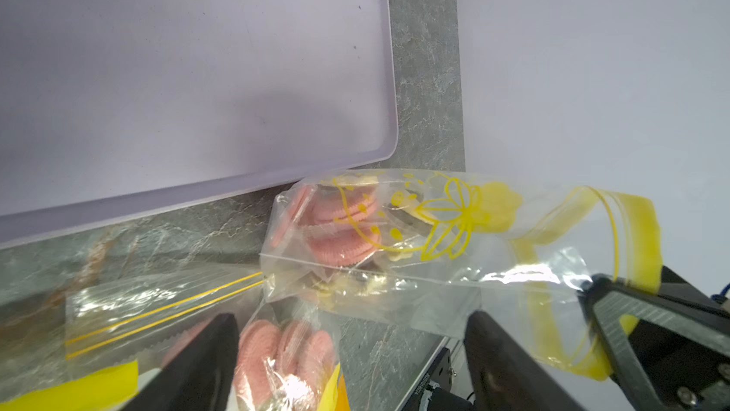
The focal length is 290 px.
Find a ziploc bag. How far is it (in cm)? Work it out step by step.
Position in the image: (412, 248)
Opposite edges: (274, 204), (590, 281)
Span in pixels = √((590 - 274)² + (281 - 204)²) = 325 px
Real span ≈ 16.6 cm
Distance = focal length · real span / span in pixels = 290 · 16.6 / 325 = 14.8 cm
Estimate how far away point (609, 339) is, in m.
0.12
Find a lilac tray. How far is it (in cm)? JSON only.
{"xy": [158, 55], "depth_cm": 16.8}
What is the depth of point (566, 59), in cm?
53.9
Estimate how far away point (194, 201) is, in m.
0.17
